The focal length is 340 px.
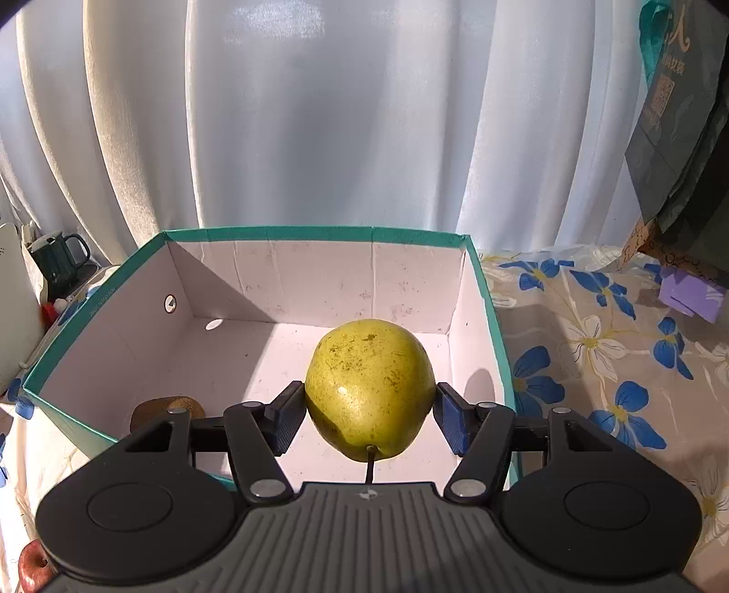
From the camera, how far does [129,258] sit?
0.240 metres

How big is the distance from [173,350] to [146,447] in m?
0.274

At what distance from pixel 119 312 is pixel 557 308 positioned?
44.3cm

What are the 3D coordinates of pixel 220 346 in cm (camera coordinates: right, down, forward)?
(-14.5, 3.8, 31.0)

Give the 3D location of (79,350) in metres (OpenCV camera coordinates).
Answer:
(-0.215, 0.032, 0.183)

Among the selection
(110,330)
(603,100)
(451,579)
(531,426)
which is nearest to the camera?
(451,579)

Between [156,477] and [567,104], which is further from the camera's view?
[567,104]

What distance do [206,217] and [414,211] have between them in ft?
0.876

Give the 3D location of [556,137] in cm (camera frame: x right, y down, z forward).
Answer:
(22.9, -20.7, 33.0)

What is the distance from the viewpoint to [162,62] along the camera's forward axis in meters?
0.255

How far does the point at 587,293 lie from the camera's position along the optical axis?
37.4 cm

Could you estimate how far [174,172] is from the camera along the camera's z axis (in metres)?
0.349

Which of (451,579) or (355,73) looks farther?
(355,73)

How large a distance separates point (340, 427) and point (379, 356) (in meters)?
0.027

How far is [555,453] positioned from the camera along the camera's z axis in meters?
0.063

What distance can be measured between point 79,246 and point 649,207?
78.9cm

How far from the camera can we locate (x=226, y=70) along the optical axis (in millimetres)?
273

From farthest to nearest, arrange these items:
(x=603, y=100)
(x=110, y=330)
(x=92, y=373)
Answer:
(x=603, y=100) > (x=110, y=330) > (x=92, y=373)

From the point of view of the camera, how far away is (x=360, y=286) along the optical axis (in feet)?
0.965

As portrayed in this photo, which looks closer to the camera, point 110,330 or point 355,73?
point 110,330

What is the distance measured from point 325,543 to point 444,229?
1.431 ft

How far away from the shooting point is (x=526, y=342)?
306 millimetres

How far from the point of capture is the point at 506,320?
1.093ft
